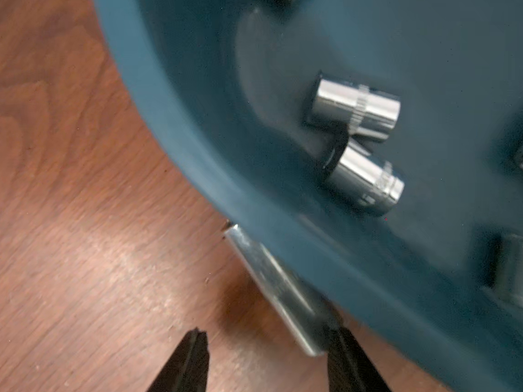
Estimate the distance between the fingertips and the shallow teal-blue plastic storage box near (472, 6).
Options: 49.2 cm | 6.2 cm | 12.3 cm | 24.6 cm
12.3 cm

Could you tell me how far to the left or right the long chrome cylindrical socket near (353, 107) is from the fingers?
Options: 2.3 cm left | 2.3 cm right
2.3 cm right

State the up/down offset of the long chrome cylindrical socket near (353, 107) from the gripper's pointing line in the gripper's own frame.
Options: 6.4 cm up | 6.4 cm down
6.4 cm up

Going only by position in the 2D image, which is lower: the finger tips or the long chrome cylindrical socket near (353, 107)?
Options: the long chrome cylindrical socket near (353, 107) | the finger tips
the finger tips

